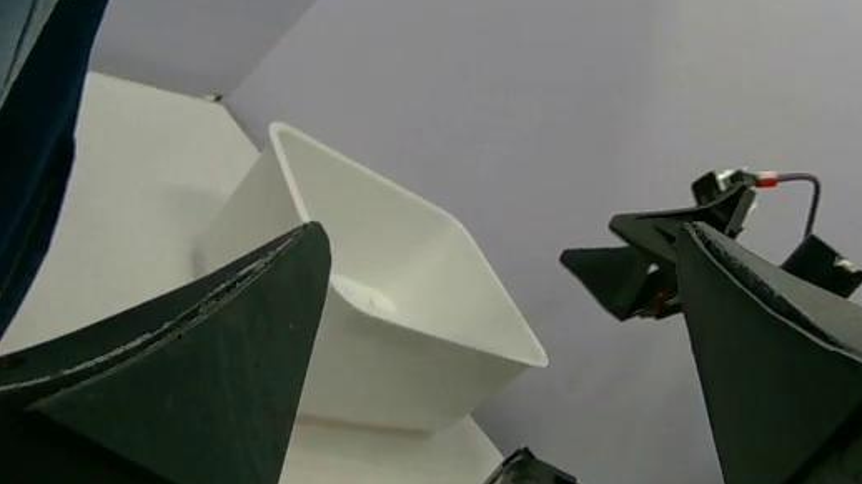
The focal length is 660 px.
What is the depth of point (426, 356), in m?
0.62
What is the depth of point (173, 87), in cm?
102.0
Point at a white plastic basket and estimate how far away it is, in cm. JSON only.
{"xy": [423, 333], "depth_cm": 58.6}
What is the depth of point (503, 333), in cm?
82.0
